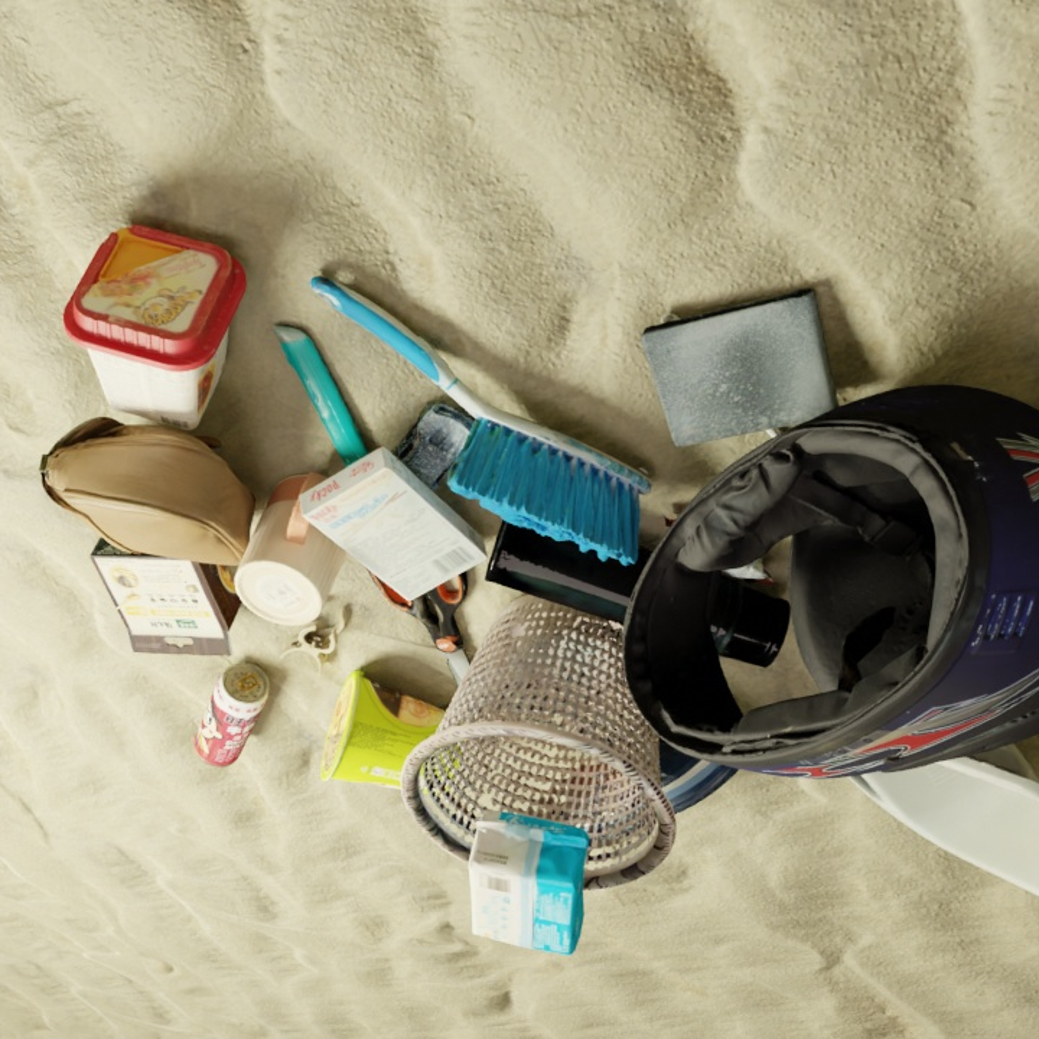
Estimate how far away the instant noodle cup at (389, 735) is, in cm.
130.2
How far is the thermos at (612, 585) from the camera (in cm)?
109.8
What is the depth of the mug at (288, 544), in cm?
112.4
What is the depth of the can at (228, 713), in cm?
138.3
